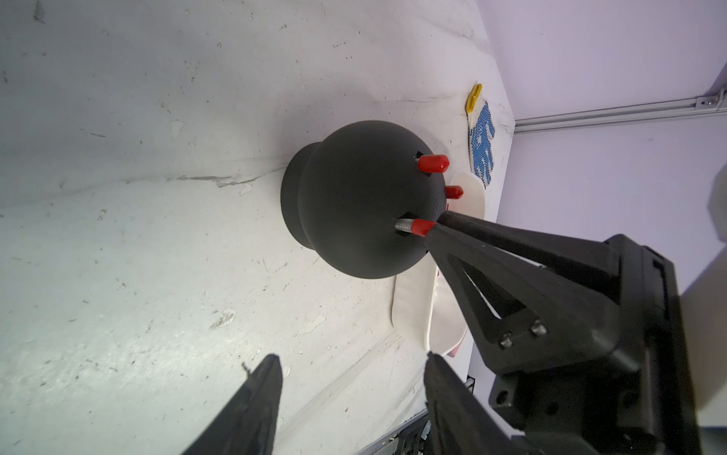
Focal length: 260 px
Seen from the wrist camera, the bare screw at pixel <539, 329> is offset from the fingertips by 0.080 metres right.
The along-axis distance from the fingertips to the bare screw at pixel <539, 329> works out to 0.019 metres.
